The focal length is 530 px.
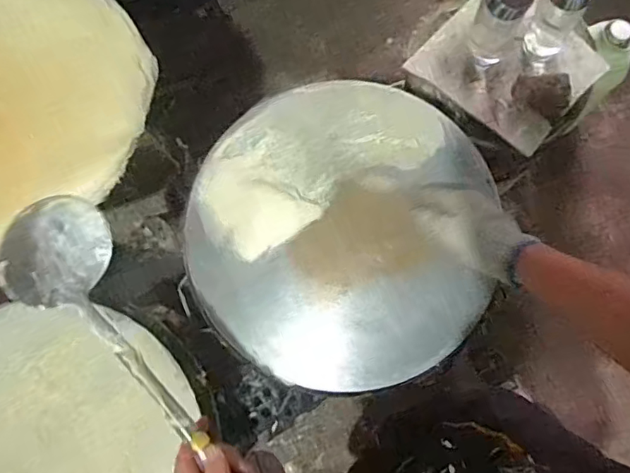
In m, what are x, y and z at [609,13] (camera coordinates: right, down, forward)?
(1.127, -0.856, 1.948)

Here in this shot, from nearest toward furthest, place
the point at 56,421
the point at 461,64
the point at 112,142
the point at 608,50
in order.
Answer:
1. the point at 56,421
2. the point at 112,142
3. the point at 461,64
4. the point at 608,50

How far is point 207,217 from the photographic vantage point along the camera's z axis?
65.9 cm

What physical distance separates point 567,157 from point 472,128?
2.036 ft

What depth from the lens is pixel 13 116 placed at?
0.720 metres

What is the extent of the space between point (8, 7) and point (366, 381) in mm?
681

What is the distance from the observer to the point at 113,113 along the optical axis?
0.715m

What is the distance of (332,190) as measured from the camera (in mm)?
663

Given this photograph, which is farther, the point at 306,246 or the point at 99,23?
the point at 99,23

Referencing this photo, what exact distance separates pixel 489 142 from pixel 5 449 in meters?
0.904

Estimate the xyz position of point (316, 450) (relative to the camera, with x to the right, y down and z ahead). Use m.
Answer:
(0.005, 0.552, 1.374)

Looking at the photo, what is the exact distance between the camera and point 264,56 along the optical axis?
1635 mm

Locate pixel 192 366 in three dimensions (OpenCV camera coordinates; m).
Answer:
(-0.149, 0.159, 0.663)

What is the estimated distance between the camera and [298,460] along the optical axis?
136.9 cm

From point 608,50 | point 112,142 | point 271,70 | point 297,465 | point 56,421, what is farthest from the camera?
point 271,70

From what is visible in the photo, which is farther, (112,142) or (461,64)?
(461,64)

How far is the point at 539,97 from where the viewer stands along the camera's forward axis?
3.209 ft

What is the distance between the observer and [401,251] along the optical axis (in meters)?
0.646

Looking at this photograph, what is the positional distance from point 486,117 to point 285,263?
57.5cm

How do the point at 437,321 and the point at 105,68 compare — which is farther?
the point at 105,68

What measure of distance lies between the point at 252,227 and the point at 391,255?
6.86 inches

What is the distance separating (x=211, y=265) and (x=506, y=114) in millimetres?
663

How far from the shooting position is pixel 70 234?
19.32 inches
